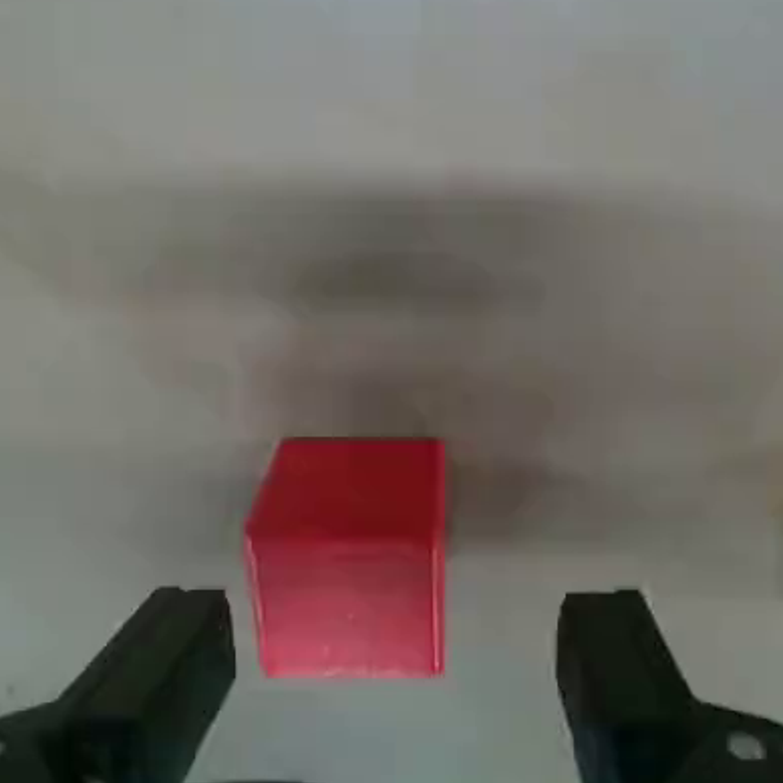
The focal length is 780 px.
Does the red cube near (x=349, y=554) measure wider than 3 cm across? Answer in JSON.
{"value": true}
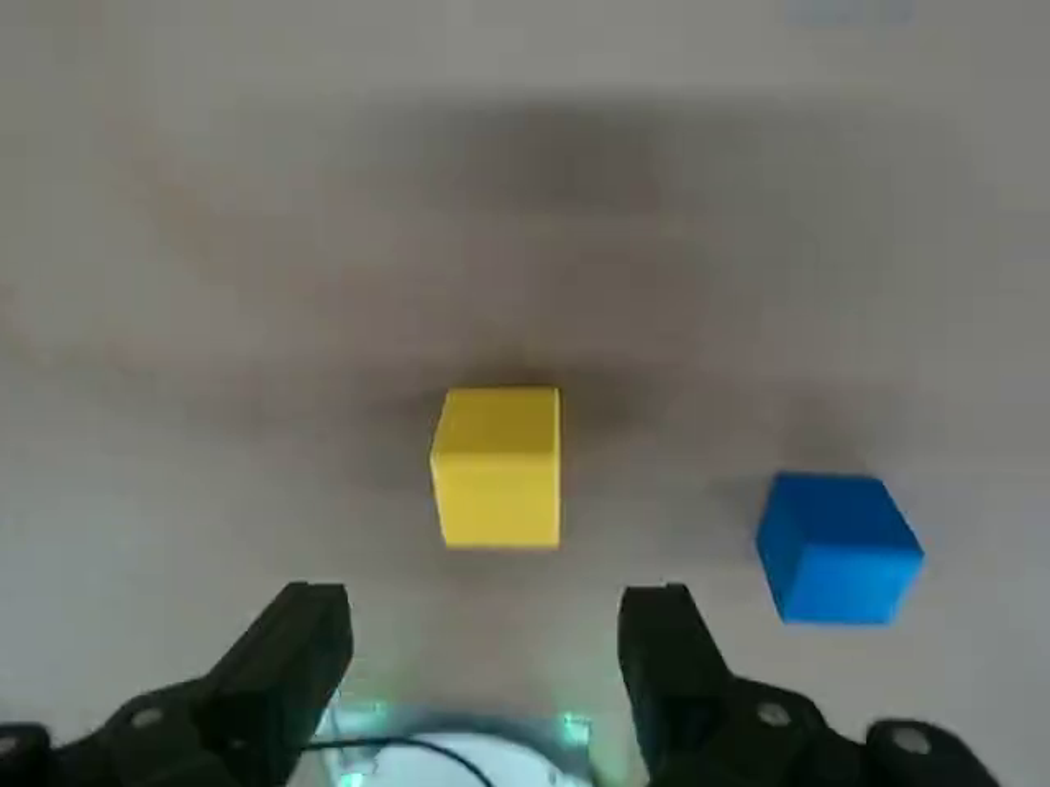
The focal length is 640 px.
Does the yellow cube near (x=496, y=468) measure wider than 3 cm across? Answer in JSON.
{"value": true}
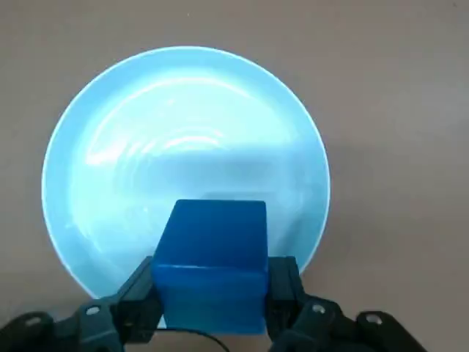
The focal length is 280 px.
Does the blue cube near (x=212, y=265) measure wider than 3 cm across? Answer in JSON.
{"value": true}
